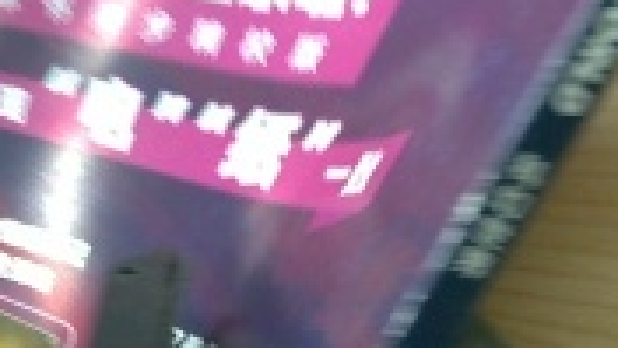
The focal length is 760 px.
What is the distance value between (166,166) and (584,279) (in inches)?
3.07

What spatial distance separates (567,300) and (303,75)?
0.202 ft

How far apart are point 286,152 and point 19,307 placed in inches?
2.50

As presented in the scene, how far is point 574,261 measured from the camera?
14.6 cm

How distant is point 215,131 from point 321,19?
0.026 m

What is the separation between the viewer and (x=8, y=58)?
147 mm

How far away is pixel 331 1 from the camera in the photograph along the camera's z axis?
133 mm

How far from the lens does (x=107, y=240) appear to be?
0.143m

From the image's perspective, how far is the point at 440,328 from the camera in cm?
7.3

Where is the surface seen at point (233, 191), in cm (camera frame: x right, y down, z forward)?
(-1.4, 0.3, 13.7)

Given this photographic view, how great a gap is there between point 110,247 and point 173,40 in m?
0.040

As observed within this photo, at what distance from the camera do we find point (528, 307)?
144 mm

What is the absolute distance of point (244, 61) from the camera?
137mm

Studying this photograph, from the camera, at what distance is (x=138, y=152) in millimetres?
142

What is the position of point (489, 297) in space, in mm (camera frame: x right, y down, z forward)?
(34, 24, 149)

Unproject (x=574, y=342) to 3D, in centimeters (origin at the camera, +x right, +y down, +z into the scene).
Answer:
(4.5, 2.9, 13.6)

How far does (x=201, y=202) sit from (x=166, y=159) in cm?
1.0

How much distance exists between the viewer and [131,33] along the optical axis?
0.465 feet
